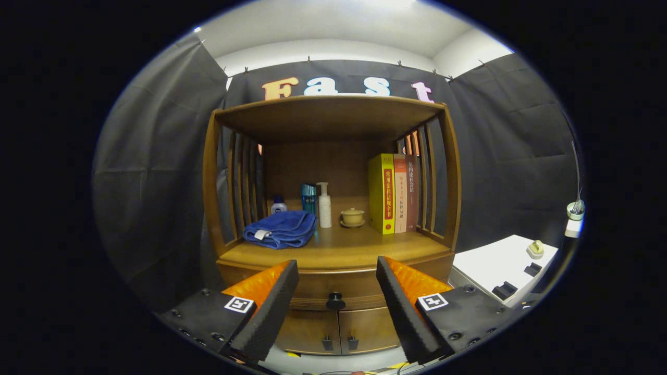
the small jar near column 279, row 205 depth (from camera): 0.647 metres
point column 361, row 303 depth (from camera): 0.308 metres
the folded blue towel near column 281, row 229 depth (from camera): 0.440 metres
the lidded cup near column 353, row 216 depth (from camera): 0.624 metres
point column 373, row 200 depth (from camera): 0.642 metres
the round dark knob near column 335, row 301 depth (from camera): 0.293 metres
